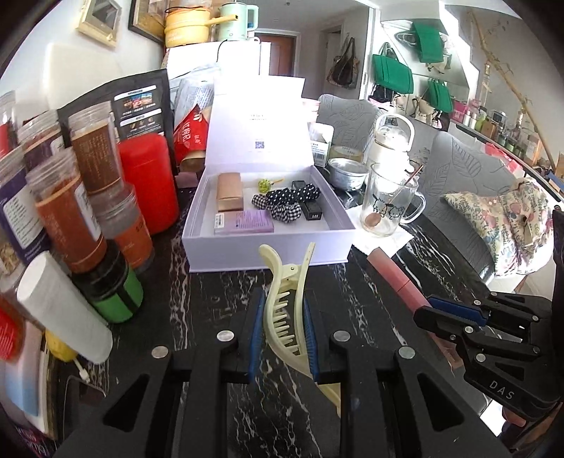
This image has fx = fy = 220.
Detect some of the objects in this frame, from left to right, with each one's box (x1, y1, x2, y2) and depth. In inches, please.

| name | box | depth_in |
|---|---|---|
| plastic spice jar | [72, 240, 143, 323] | 6.8 |
| plastic spice jar | [90, 183, 154, 273] | 7.7 |
| red plastic container | [118, 133, 179, 235] | 9.8 |
| white gift box | [182, 76, 355, 272] | 16.9 |
| purple small box | [214, 210, 274, 235] | 13.1 |
| black checkered scrunchie | [252, 184, 320, 223] | 13.9 |
| metal bowl | [328, 158, 369, 191] | 17.1 |
| glass mug | [360, 164, 426, 237] | 11.9 |
| white kettle | [367, 113, 415, 180] | 16.0 |

